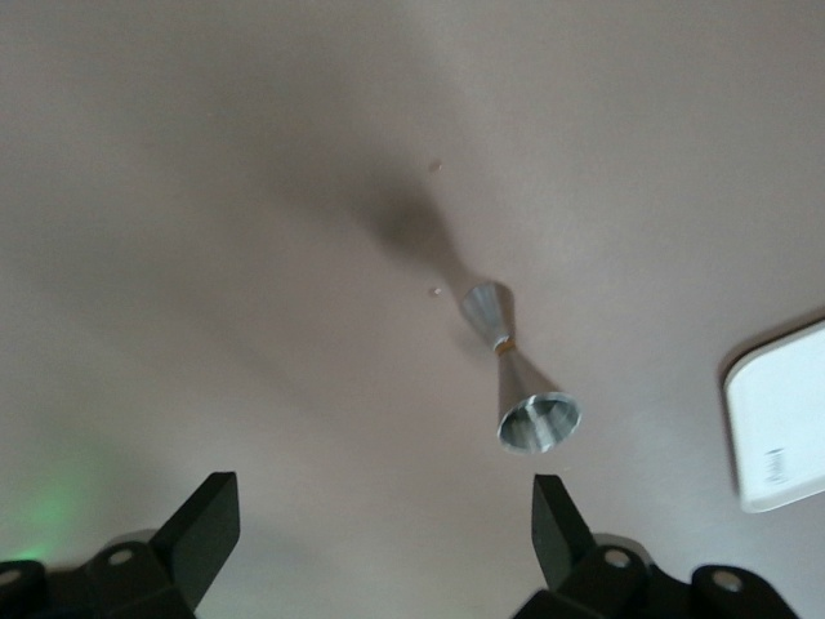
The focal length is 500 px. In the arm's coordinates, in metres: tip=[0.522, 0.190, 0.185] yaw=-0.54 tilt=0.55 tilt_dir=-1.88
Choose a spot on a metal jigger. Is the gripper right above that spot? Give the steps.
Metal jigger: pixel (539, 415)
Where the gripper would land: (355, 237)
Error right in the image ≈ 0.095 m
Error up in the image ≈ -0.070 m
Image right, in the arm's axes = (cos(yaw), sin(yaw)) = (cos(-0.54), sin(-0.54)) = (0.858, -0.514)
Image up, in the arm's axes = (-sin(yaw), cos(yaw)) = (0.514, 0.858)
Move = error right · image right + error up · image up = 0.095 · (0.858, -0.514) + (-0.070) · (0.514, 0.858) = (0.046, -0.109) m
Target = tip + move = (0.522, 0.190) + (0.046, -0.109) = (0.568, 0.081) m
Length of the move = √(0.046² + (-0.109)²) = 0.118 m
Lined up (within 0.02 m)? 0.118 ≥ 0.02, so no
